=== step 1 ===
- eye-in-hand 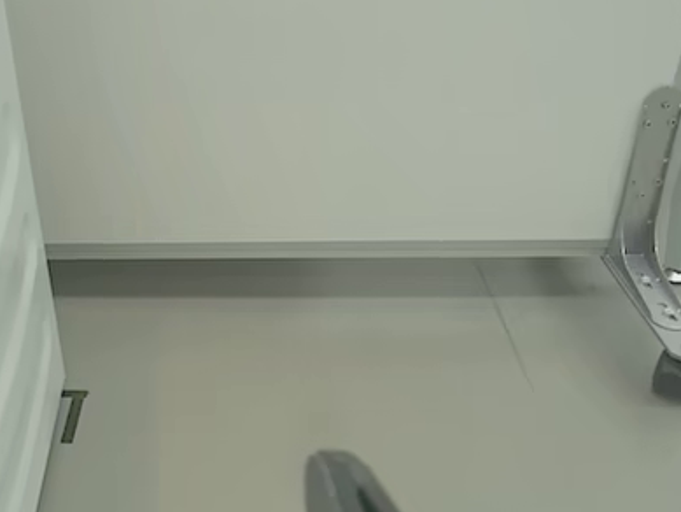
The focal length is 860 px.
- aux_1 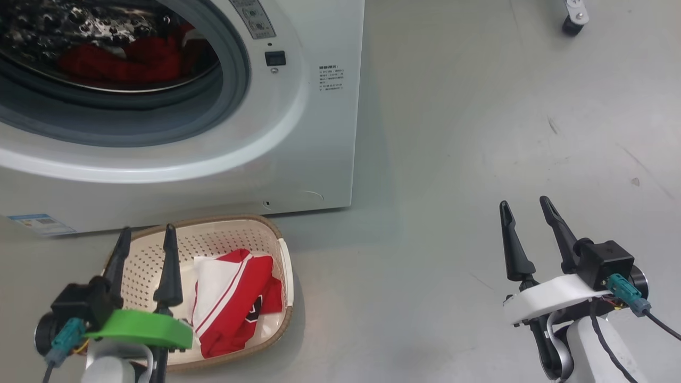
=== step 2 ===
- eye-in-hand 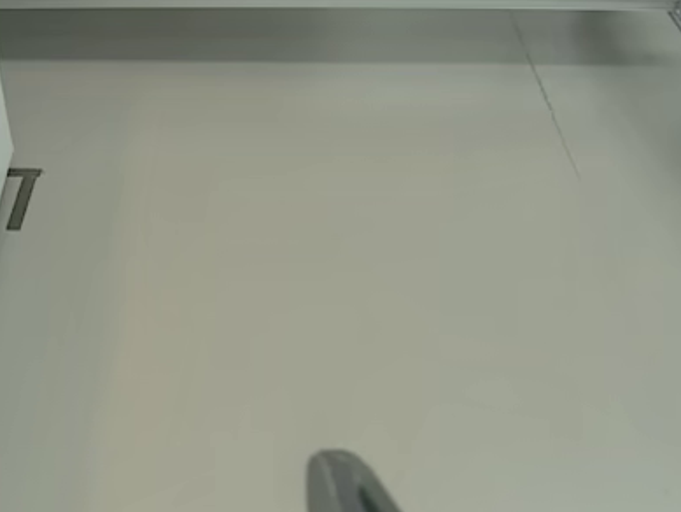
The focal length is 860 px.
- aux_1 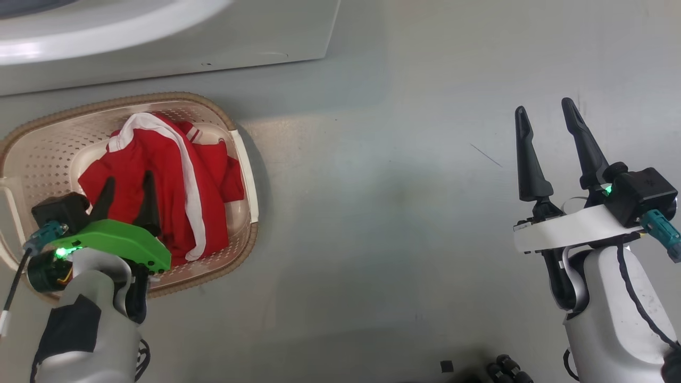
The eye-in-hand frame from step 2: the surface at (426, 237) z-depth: 73.9 centimeters
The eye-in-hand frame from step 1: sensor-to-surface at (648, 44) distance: 98.3 centimeters
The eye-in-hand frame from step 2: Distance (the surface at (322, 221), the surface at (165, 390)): 23.1 centimeters
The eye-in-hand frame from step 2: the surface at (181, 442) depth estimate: 53.3 centimeters
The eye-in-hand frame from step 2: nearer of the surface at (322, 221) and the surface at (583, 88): the surface at (322, 221)
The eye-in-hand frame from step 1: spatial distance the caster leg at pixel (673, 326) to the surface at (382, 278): 35.5 centimeters
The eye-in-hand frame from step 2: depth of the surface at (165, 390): 57.2 centimeters
